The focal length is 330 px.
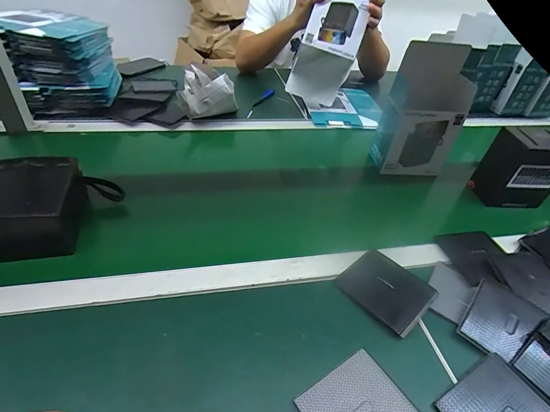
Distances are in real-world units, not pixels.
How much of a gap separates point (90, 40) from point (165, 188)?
40.7 cm

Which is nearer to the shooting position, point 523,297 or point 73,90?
point 523,297

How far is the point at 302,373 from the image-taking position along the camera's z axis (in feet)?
1.25

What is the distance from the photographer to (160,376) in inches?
14.32

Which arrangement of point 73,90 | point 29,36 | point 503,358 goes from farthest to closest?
point 73,90 > point 29,36 > point 503,358

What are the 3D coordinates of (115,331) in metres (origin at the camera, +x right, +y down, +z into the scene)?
(-0.191, 0.150, 0.398)

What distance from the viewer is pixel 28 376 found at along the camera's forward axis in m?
0.35

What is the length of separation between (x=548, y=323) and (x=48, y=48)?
0.93 meters

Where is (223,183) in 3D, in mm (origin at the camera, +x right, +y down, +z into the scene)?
(-98, -42, 637)

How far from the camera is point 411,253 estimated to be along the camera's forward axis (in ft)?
1.76

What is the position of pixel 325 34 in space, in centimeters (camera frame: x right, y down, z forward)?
(12.3, -41.9, 81.2)

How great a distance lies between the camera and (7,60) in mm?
622

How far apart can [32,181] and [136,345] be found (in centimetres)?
28.6

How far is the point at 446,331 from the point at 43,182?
0.60 m

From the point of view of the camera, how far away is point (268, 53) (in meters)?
1.00

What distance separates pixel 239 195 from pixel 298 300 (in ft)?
0.86

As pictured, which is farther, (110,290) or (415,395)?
(110,290)

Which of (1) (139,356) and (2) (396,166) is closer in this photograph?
(1) (139,356)

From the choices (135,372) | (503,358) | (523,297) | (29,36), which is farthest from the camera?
(29,36)

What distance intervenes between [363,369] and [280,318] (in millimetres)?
116

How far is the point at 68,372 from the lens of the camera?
358 millimetres

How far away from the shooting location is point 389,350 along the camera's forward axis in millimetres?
415

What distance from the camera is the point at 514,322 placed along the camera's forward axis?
442 millimetres
